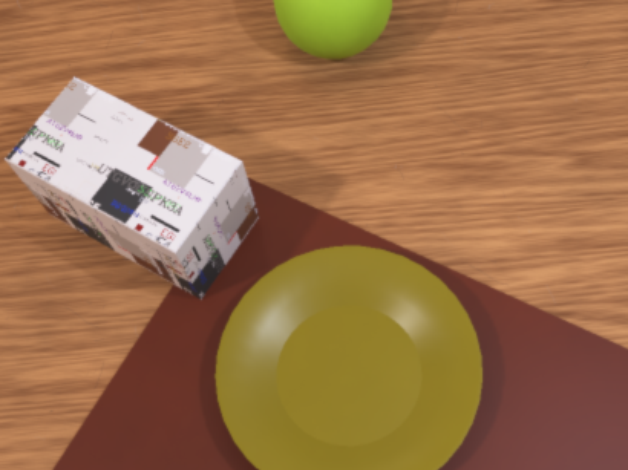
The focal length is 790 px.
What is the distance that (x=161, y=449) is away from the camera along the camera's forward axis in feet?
1.52

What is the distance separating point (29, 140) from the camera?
1.581 ft

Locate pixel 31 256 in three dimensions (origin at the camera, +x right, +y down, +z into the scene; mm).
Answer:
(-188, 15, 531)

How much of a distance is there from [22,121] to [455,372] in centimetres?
35.6

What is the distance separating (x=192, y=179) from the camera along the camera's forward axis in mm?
461

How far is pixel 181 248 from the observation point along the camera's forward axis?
1.463ft

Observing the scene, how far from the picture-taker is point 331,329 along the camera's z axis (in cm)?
48.5

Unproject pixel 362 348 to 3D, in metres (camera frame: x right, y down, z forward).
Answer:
(0.029, 0.069, 0.479)

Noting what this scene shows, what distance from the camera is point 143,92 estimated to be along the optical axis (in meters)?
0.58

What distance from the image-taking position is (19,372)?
49.5cm

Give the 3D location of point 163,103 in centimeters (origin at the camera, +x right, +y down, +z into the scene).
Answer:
(-10.8, -9.4, 57.8)

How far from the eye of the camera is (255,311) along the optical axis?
0.48m

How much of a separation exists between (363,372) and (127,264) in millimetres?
173

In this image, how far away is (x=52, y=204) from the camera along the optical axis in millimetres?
509
